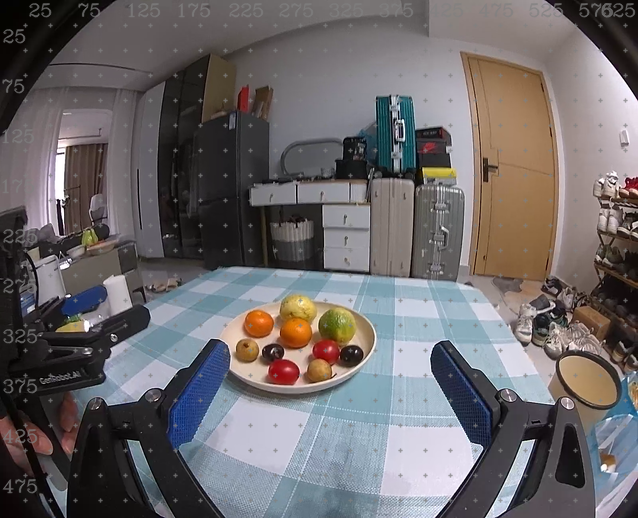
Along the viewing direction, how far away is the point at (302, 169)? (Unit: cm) 206.5
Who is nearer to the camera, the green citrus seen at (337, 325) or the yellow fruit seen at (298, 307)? green citrus
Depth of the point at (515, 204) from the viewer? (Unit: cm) 165.5
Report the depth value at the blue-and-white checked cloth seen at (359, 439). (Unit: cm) 17.5
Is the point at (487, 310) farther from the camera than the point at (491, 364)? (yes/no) Yes.
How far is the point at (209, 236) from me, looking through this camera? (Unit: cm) 206.0
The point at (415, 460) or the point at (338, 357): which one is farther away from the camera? point at (338, 357)
